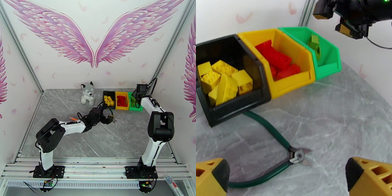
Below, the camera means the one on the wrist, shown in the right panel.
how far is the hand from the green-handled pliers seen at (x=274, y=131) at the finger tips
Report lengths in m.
0.14 m
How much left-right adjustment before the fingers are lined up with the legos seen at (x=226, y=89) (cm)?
left by 10 cm
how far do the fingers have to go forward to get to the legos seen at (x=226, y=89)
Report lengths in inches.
6 in
